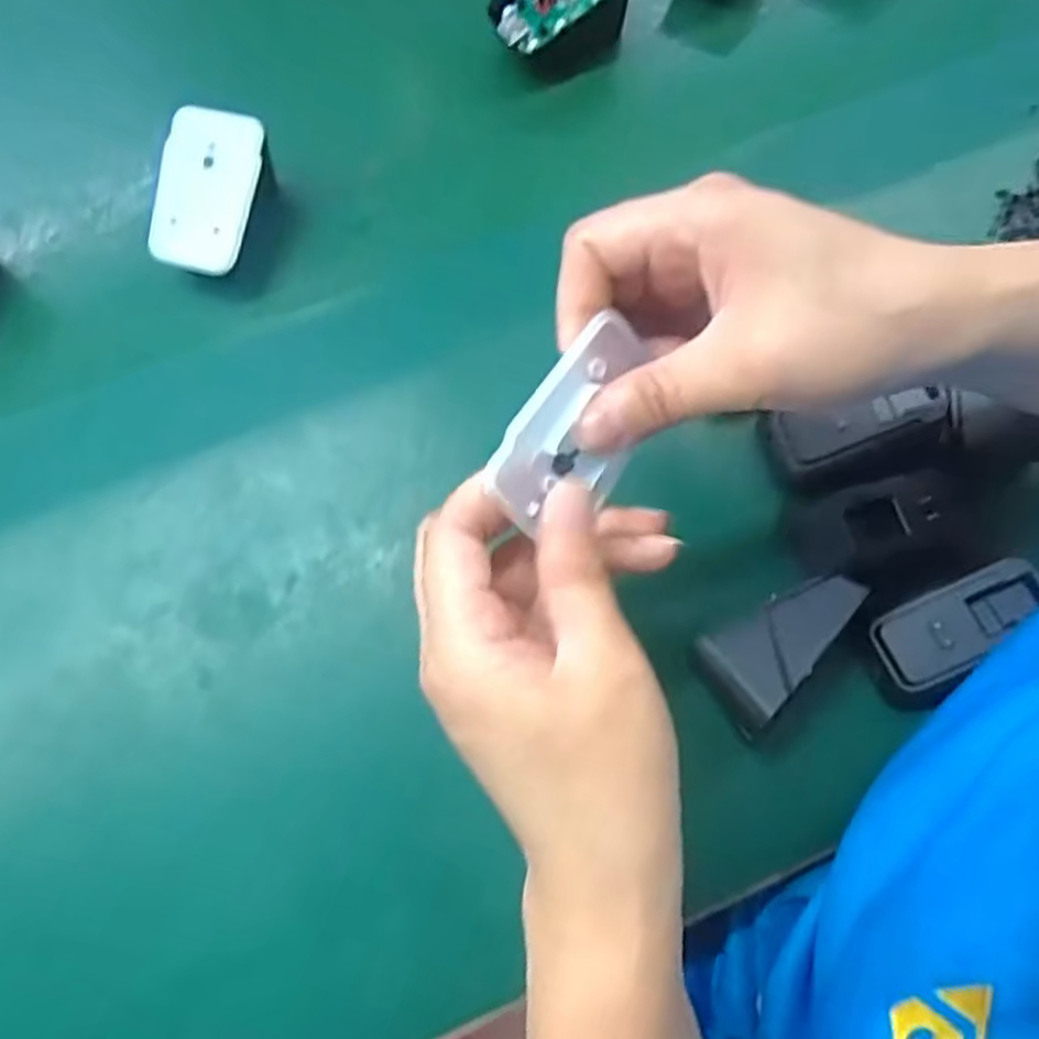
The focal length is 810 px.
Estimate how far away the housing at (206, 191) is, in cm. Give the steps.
Endpoints: (225, 110), (185, 270)
Physical size ≈ 7.7 cm
Size in the image = √((225 − 185)² + (270 − 110)²) = 165 px
Distance from the camera = focal length × physical size ÷ size in the image = 810 × 7.7 ÷ 165 = 37.8 cm
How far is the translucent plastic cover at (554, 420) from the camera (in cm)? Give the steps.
Endpoints: (647, 344), (512, 522)
Physical size ≈ 6.7 cm
Size in the image = √((647 − 512)² + (522 − 344)²) = 223 px
Distance from the camera = focal length × physical size ÷ size in the image = 810 × 6.7 ÷ 223 = 24.3 cm
